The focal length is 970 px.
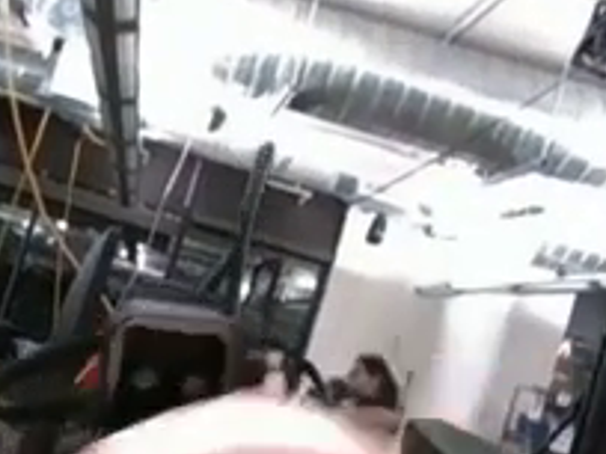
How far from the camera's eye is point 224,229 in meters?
5.779

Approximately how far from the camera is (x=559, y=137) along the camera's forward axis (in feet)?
16.453

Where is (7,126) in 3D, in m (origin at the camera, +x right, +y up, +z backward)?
(-1.853, 0.641, -5.868)

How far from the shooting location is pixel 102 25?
134.51 inches

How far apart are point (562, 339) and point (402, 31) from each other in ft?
6.577

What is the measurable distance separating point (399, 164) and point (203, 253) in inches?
48.58

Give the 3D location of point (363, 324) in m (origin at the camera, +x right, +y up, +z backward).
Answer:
(0.324, -0.571, -5.719)

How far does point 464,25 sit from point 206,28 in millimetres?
1231

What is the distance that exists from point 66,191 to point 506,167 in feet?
8.320

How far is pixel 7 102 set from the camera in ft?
19.324

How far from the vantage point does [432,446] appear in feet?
0.334

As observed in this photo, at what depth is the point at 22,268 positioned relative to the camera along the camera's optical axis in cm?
585.0

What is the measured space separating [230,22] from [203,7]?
0.501ft

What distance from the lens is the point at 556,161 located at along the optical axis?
5143 mm

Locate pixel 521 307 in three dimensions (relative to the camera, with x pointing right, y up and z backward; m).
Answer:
(1.195, -0.465, -5.787)

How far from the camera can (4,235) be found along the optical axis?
5841mm

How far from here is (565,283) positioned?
583.9 centimetres
